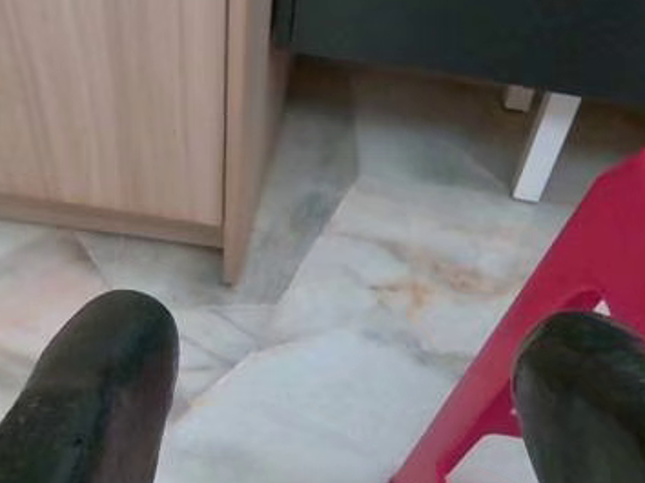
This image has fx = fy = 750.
depth of the point at 498,195 ... 112 centimeters
measured depth of the point at 168,154 ... 79 centimeters
range to the point at 633,248 ... 37 centimeters
camera-to-point at 181,35 distance ... 70 centimeters
distance from camera to the point at 24,454 ... 6 centimeters
the point at 168,154 to the point at 498,195 dist ... 54 centimeters
the point at 108,50 depth beyond the point at 598,458 ... 64 centimeters
